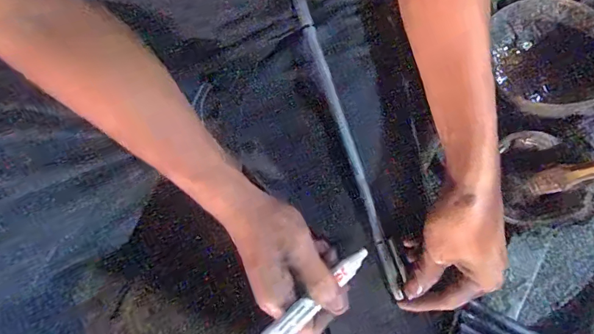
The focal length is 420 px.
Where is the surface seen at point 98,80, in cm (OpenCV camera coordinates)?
(-15.8, -7.0, 35.7)

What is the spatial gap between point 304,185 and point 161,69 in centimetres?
16.8

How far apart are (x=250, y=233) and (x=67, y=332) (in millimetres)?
513

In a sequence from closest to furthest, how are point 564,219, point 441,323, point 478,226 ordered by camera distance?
point 478,226
point 564,219
point 441,323

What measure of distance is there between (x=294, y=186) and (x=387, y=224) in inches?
3.93

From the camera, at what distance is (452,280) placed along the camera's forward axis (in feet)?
1.146

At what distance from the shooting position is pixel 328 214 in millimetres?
407

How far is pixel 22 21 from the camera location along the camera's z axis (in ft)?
1.066

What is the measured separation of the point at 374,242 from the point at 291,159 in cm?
11.5

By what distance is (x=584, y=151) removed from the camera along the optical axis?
0.336 meters

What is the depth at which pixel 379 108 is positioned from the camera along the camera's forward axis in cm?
39.2

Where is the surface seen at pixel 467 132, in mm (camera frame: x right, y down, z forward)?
(136, -27, 317)

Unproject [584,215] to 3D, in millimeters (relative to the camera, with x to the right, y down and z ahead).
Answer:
(257, 44, 347)

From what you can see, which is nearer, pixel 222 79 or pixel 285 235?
pixel 285 235

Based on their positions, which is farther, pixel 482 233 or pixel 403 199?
pixel 403 199

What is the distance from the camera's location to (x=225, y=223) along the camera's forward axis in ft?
1.165

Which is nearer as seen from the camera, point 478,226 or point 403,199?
point 478,226

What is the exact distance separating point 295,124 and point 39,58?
211 millimetres

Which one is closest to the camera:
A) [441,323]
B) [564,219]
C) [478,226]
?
[478,226]

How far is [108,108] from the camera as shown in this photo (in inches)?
14.29

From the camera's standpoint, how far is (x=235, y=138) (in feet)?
1.391

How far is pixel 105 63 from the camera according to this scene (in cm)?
35.7

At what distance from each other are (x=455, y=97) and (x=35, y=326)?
660 millimetres
